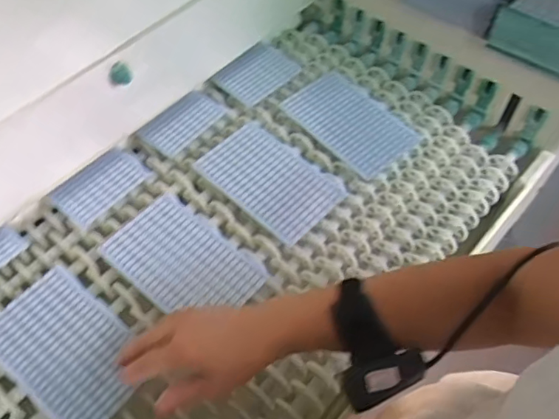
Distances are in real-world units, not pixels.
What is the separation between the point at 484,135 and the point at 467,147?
7.2 centimetres

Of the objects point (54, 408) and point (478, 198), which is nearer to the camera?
point (54, 408)

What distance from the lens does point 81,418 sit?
0.507m

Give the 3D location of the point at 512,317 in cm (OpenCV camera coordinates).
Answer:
(18.4, 8.5, 43.2)

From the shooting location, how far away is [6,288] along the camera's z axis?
23.26 inches

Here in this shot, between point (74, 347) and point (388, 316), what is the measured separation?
1.006 feet

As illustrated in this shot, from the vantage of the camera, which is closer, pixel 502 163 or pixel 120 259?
pixel 120 259

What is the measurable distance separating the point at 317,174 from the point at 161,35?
26.5 cm

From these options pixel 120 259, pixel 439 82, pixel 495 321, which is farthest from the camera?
pixel 439 82

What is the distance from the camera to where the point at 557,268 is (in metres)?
0.400

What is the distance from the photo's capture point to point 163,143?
0.696 m

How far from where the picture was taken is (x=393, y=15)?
0.740 metres

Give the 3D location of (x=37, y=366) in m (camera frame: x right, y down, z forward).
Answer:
(-0.233, 0.151, 0.533)

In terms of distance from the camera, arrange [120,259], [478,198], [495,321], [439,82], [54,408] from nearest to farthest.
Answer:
[495,321]
[54,408]
[120,259]
[478,198]
[439,82]

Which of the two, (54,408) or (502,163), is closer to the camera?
(54,408)

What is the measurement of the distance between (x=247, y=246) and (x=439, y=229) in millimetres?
225

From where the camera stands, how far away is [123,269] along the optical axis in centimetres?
59.1

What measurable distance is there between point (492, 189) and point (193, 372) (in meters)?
0.426

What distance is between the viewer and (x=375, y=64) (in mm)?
782

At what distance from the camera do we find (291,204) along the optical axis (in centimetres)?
64.7

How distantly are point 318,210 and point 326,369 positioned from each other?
0.186m

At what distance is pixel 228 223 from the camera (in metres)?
0.632

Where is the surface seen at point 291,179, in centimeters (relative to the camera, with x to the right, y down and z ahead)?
(1.4, -3.6, 66.8)
